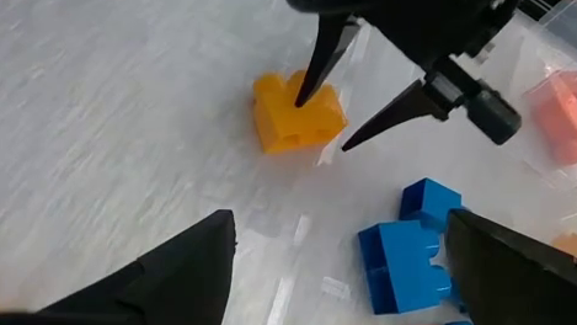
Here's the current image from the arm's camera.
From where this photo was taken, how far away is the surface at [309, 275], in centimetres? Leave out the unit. 29.2
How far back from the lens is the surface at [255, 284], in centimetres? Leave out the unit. 27.6
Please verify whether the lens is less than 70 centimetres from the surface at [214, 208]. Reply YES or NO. YES
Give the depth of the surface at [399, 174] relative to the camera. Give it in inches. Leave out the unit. 14.1
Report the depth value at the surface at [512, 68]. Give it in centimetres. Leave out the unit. 48.4
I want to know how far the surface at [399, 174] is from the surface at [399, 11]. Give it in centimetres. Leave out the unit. 18.2
